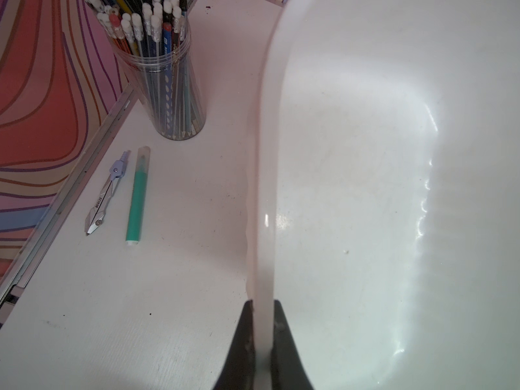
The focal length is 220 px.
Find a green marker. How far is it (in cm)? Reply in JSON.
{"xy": [135, 222], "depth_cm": 30.5}
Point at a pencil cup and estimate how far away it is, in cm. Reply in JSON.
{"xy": [161, 76], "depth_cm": 24.0}
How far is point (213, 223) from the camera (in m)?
0.32
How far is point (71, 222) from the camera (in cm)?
30.5
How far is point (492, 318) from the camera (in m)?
0.14
